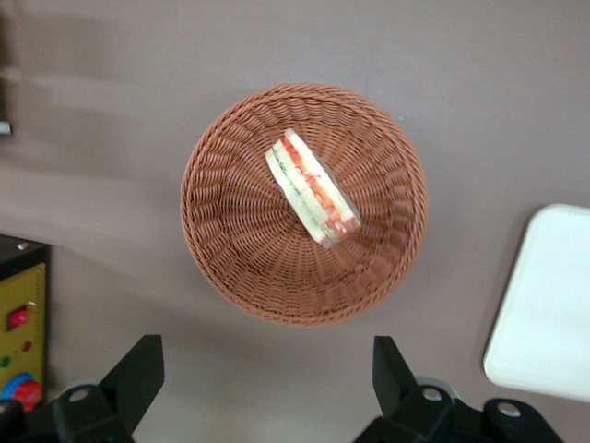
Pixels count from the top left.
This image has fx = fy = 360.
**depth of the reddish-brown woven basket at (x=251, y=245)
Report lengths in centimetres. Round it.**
I'd estimate 48 cm.

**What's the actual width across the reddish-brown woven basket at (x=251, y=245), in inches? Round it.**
Roughly 11 in.

